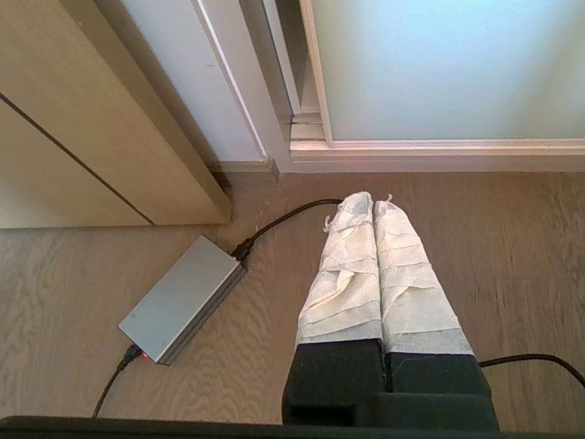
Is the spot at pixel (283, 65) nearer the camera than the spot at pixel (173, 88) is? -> no
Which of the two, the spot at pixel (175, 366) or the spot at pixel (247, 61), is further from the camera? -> the spot at pixel (175, 366)
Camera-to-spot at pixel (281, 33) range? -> approximately 659mm
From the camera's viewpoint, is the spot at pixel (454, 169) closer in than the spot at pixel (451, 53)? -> no
